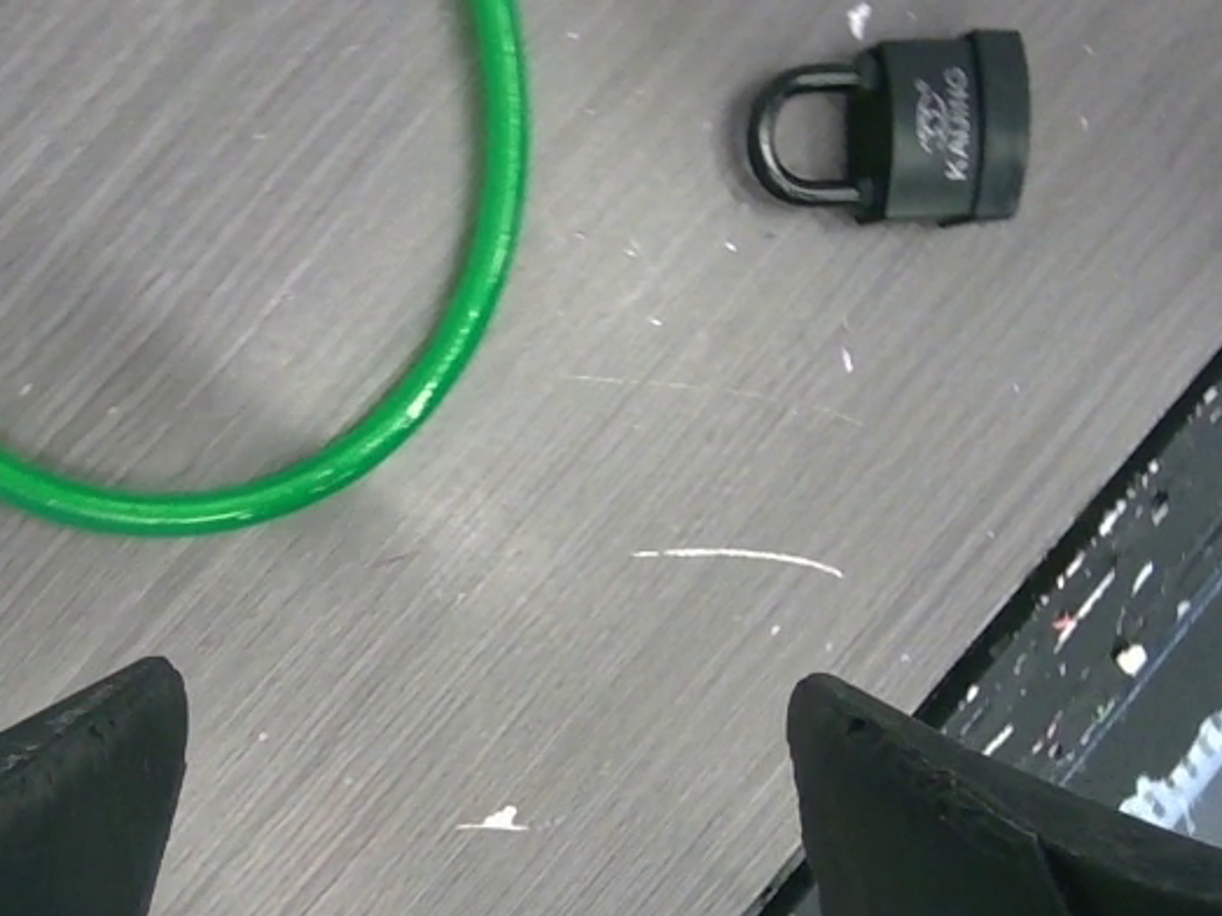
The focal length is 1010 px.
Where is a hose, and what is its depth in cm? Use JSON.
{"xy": [101, 508], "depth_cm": 26.9}
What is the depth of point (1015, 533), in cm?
36.9
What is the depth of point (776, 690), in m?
0.35
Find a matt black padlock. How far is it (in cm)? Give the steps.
Position in the image: (933, 92)
Edges: (748, 127), (1029, 127)
Size in pixels = 1029 - 748 = 281 px
Actual size: about 8.8 cm
Depth = focal length * actual size / size in pixels = 1010 * 8.8 / 281 = 31.6 cm
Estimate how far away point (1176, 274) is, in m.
0.37
